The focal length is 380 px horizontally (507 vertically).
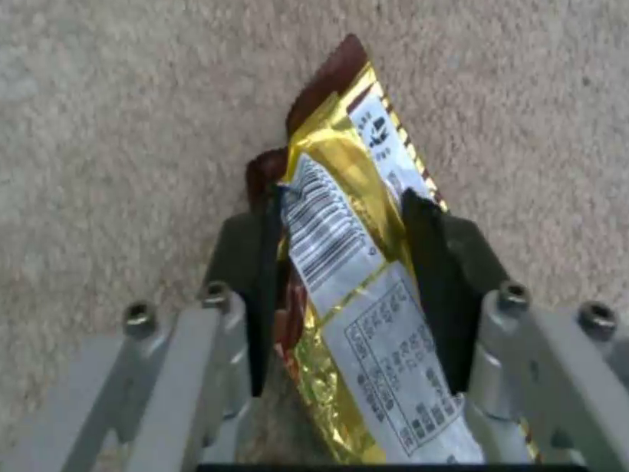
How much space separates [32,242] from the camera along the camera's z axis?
0.121 metres

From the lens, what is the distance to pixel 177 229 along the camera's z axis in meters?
0.128

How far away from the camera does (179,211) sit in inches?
5.07

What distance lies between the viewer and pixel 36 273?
0.122 meters

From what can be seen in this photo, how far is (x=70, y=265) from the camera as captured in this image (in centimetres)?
12.3

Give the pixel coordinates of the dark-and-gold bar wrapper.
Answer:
(344,121)

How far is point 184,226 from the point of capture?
129 mm

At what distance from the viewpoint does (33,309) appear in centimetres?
12.1
